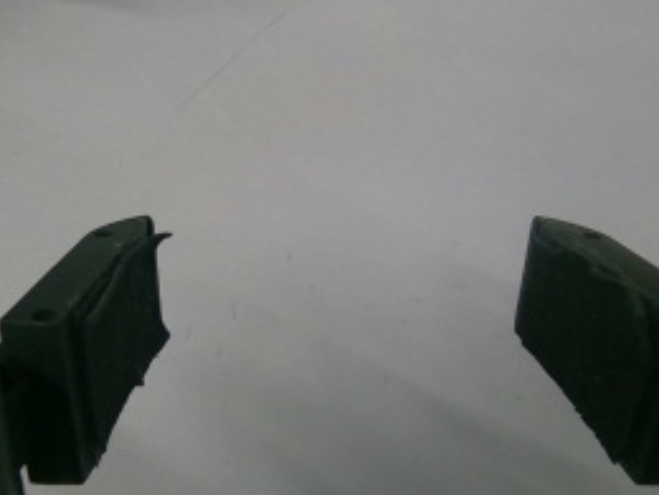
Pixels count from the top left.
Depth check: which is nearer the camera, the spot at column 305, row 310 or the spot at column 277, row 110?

The spot at column 305, row 310

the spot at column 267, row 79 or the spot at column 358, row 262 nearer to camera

The spot at column 358, row 262

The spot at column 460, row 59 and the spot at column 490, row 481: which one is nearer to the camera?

The spot at column 490, row 481

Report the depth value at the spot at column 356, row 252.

15 cm

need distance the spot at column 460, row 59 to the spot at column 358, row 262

10 cm

